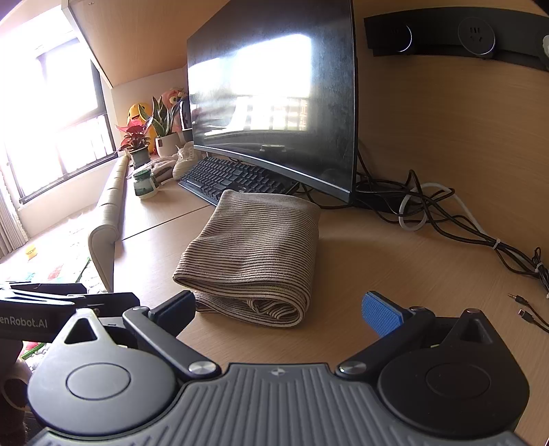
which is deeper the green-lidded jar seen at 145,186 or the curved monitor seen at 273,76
The green-lidded jar.
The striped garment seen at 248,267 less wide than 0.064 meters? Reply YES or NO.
NO.
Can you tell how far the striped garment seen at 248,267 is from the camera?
Approximately 10.8 inches.
